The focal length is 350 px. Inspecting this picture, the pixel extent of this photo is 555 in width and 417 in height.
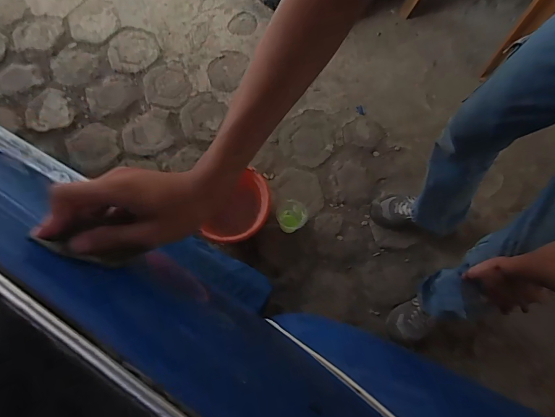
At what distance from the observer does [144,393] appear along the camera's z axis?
0.647ft

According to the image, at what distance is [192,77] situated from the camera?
1.286 metres

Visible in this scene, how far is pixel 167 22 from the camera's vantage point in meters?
1.335

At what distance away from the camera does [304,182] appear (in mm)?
1200

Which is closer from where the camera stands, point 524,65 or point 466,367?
point 524,65

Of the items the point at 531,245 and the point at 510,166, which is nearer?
the point at 531,245

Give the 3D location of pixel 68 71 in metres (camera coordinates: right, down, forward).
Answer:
(-0.758, -0.497, 1.272)

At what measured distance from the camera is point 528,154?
1194 mm

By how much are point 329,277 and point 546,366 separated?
28.60 inches

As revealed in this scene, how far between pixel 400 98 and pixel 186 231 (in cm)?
120.2

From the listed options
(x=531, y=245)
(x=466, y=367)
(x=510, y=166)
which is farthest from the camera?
(x=510, y=166)

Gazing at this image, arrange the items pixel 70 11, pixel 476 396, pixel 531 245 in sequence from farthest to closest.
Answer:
pixel 70 11
pixel 531 245
pixel 476 396

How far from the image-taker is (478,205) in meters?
1.219

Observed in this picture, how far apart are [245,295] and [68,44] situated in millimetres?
1189

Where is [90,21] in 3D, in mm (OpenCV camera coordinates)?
(-701, -698, 1313)

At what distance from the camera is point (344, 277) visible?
3.750 feet

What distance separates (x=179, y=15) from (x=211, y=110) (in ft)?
1.438

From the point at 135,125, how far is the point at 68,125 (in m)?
0.238

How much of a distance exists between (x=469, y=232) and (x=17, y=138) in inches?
56.88

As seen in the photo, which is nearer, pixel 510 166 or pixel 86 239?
pixel 86 239

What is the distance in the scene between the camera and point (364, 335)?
630 mm

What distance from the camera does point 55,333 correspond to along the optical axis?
20.2cm

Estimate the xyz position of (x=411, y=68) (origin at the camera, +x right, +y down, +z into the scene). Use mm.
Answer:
(501, -522, 1312)
